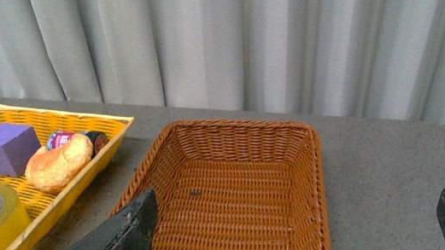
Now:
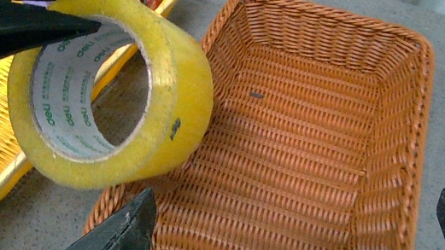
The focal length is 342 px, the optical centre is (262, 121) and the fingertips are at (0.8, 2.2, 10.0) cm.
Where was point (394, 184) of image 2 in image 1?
[310, 222]
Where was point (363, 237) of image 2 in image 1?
out of view
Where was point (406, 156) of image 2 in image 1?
[313, 199]
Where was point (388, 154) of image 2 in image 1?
[303, 206]
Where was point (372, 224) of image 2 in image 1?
out of view
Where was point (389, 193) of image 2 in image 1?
[308, 230]
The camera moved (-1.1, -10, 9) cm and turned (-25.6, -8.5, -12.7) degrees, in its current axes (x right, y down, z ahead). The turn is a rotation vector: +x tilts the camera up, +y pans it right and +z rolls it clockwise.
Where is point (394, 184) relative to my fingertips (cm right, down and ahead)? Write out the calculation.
Match in image 1: (310, 222)
Lens distortion: small
Without the rotation = (310, 222) rotated by (25.6, 8.5, 12.7) degrees = (354, 81)
Disparity in y = 81 - 184 = -103 px
Pixels from centre = 81 - 121 = -40 px
Depth = (focal length * move down - pixels from centre * move ahead) / disparity = (342 * (-10) - (-40) * 9) / (-103) = (-3420 - (-360)) / (-103) = -3060 / (-103) = 29.7 cm
Right of the camera = (x - centre x) * depth / focal length = (394 - 262) * 29.7 / 342 = 11.5 cm
Down from the camera = (y - centre y) * depth / focal length = (184 - 121) * 29.7 / 342 = 5.5 cm
From the fingertips = (right, down, depth) - fingertips = (11.5, 5.5, 29.7) - (0.8, 2.2, 10.0) = (10.7, 3.3, 19.7) cm
Between the fingers? no
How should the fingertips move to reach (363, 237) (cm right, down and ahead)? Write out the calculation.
Match in image 1: out of view, so can't triangulate
Depth by eye ≈ 29.6 cm
Right of the camera ≈ 8.8 cm
Down from the camera ≈ 10.2 cm
From the fingertips = (right, down, depth) - fingertips = (8.8, 10.2, 29.6) - (0.8, 2.2, 10.0) = (8.0, 8.0, 19.6) cm
Between the fingers? no
